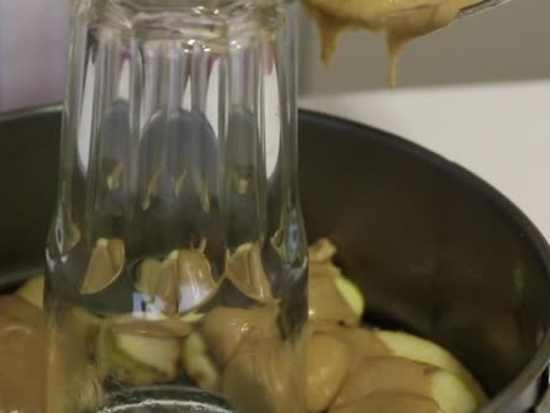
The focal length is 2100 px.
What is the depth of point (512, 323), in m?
0.750
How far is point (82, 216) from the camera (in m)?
0.712
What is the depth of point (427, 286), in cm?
80.1
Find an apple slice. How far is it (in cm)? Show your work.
Position in the image: (430, 357)
Edges: (376, 330), (486, 396)
Span in pixels = √((486 − 376)² + (396 − 330)²) = 128 px
True span ≈ 4.8 cm
Distance = focal length × true span / span in pixels = 2100 × 4.8 / 128 = 78.8 cm
